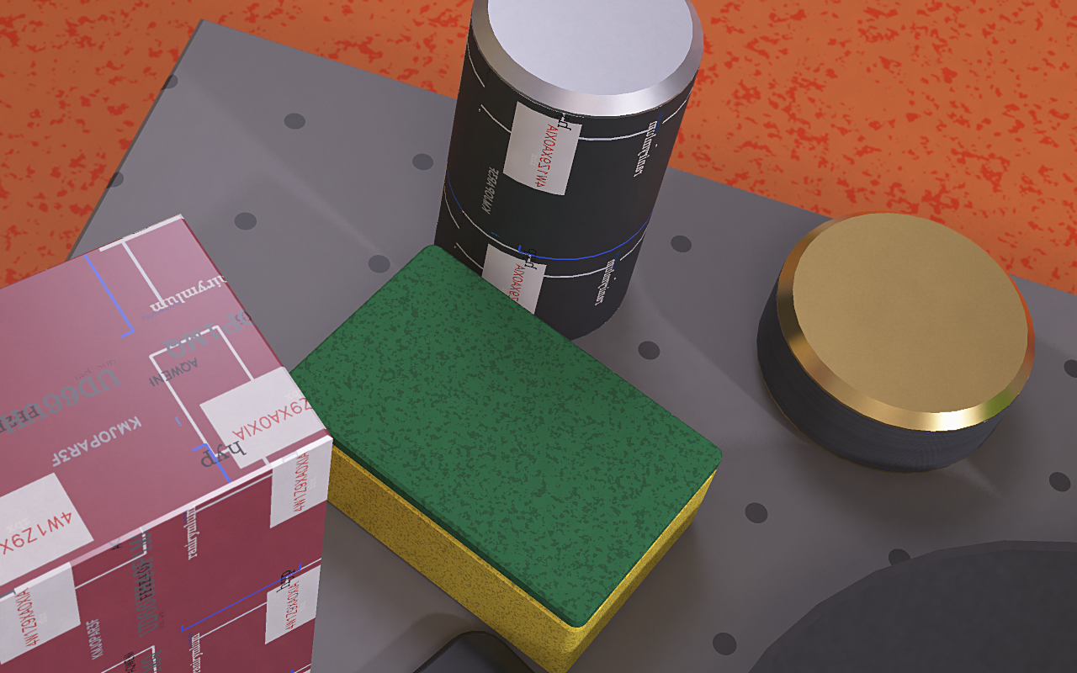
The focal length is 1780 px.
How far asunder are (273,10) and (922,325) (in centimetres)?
99.6

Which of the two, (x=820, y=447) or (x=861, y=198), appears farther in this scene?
(x=861, y=198)

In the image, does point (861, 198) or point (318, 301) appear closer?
point (318, 301)

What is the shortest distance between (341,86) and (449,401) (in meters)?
0.162

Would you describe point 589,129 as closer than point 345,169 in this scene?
Yes

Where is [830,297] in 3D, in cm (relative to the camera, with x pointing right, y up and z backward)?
(9.3, 1.2, -56.3)

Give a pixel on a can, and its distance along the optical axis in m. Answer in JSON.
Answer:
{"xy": [894, 341], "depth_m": 0.557}

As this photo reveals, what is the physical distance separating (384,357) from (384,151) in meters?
0.119

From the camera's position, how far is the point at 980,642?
1.716 feet

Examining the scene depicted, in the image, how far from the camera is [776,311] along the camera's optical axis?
22.23 inches

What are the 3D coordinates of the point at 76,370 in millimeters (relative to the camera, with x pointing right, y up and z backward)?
(-96, -7, -368)

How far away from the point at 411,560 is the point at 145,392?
17.2cm

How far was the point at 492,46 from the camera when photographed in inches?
19.13

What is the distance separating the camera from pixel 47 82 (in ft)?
4.545

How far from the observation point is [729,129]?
1461 mm

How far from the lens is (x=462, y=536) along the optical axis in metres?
0.493

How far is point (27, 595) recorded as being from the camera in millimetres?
343

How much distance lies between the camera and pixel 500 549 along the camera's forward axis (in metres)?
0.491
